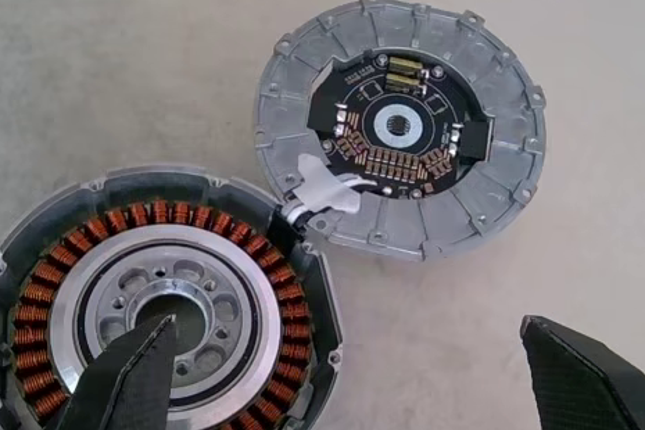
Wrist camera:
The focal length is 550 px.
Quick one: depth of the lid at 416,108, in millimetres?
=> 169 mm or so.
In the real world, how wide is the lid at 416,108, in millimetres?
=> Maybe 86 mm.
